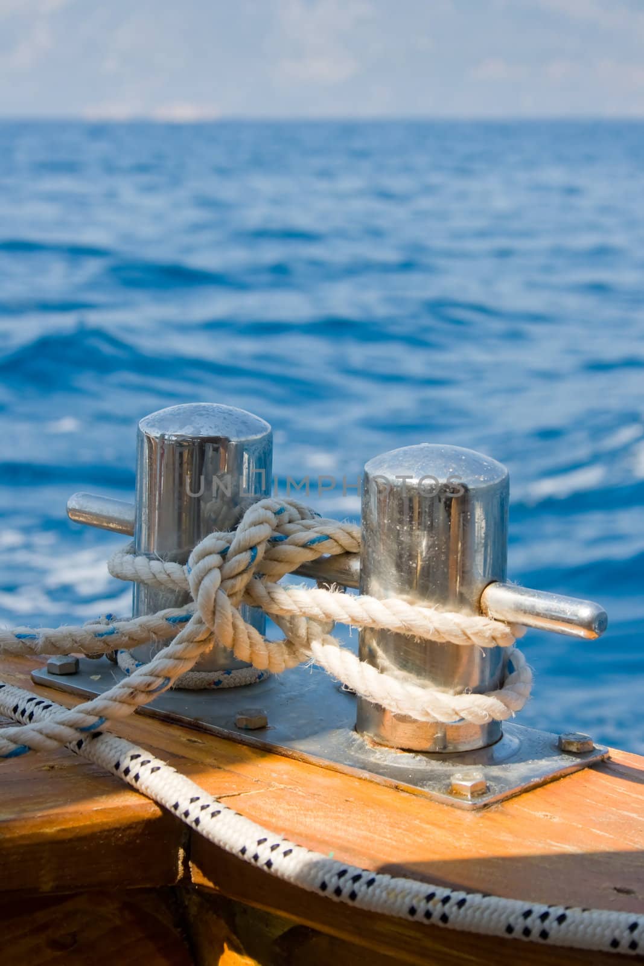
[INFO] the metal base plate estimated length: 35.0 centimeters.
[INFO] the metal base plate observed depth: 103.8 centimeters.
